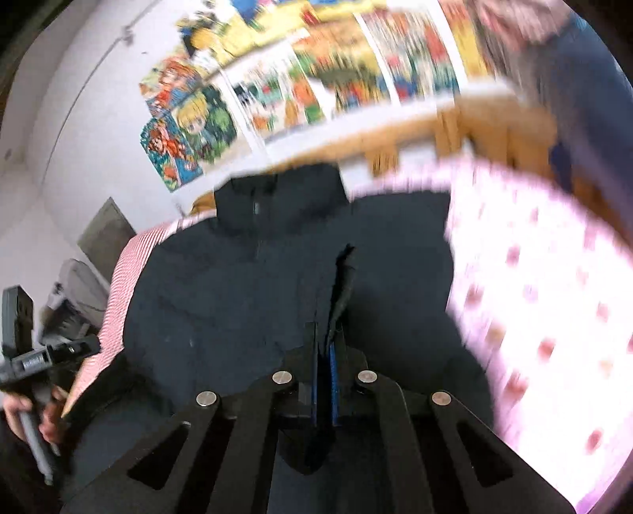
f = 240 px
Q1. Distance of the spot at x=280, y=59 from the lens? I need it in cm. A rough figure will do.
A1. 61 cm

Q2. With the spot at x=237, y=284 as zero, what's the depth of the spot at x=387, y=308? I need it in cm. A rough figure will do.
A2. -10 cm

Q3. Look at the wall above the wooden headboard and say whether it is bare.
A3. No, colourful pictures are on it.

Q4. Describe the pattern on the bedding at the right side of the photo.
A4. It is pale pink with scattered darker pink and red spots.

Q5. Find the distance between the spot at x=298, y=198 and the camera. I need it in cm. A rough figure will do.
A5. 34 cm

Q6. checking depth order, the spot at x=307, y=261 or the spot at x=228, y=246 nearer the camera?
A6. the spot at x=307, y=261

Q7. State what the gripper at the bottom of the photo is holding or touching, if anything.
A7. The gripper is pinching a fold of black fabric from the garment on the bed.

